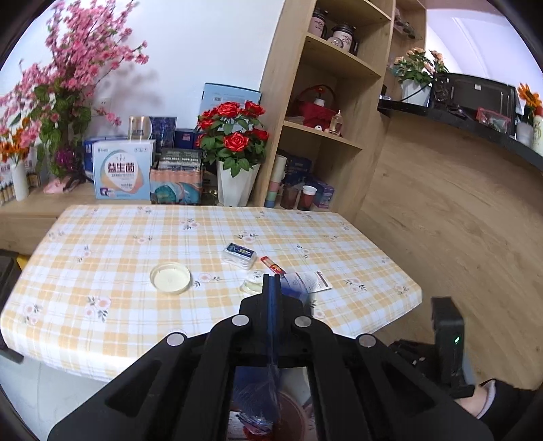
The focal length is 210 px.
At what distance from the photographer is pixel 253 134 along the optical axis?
73.8 centimetres

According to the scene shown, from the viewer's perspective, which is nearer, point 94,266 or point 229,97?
point 94,266

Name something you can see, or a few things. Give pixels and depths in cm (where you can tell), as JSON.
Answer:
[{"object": "round shallow lid", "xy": [170, 278], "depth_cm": 41.0}, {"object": "red stick packet", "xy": [272, 265], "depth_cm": 52.7}, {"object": "clear wrapper", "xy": [251, 287]}, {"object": "checked tablecloth", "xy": [119, 237], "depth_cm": 46.9}, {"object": "white printed sachet", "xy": [311, 282], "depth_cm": 49.2}, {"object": "clear box", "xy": [238, 255]}]

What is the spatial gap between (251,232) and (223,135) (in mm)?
347

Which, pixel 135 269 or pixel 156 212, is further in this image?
pixel 156 212

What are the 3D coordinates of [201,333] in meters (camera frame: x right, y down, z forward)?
(-0.122, 0.191, 0.321)

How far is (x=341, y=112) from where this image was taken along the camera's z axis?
945 millimetres

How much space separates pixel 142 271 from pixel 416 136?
1.075 metres

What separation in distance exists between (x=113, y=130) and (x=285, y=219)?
3.181ft

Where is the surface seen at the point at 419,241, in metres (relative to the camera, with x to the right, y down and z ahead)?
(0.611, 0.063, 0.694)

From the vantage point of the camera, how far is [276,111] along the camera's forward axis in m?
0.691

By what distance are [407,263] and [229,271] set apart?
0.733m

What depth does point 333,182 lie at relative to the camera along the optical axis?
104.5 centimetres

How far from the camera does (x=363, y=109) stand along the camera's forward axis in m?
0.800

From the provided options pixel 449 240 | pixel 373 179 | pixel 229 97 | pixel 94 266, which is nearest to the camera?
pixel 94 266

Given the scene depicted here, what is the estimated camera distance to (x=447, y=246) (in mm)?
568

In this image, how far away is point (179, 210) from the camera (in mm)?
675

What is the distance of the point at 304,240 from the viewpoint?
0.692 meters
